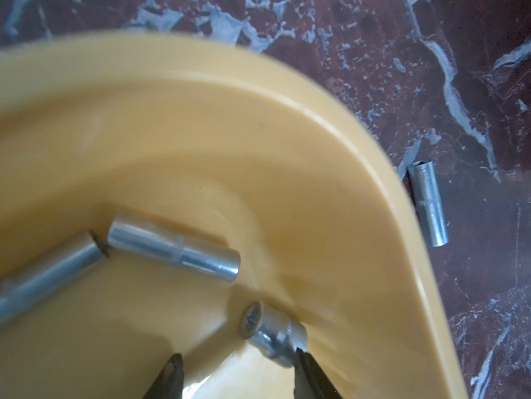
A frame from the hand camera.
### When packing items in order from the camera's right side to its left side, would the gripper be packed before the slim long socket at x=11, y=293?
yes

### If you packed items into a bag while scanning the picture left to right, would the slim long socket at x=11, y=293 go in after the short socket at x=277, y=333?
no

